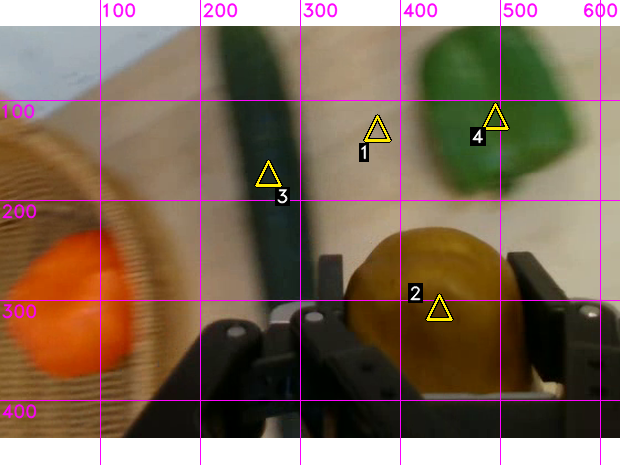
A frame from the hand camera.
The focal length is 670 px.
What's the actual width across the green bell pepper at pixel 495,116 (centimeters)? ~6.3 cm
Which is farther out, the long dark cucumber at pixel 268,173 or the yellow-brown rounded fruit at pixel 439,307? the long dark cucumber
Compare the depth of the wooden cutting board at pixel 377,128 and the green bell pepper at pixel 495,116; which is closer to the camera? the green bell pepper
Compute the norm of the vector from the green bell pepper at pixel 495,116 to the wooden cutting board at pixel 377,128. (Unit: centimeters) ~9.4 cm
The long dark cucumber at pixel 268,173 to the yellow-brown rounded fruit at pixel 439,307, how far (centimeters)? ~23.4 cm
